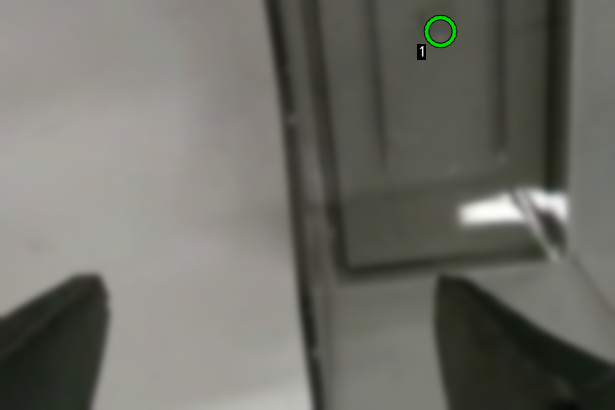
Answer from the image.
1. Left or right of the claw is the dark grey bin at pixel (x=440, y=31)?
right
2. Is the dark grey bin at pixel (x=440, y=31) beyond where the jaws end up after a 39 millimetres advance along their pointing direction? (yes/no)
yes
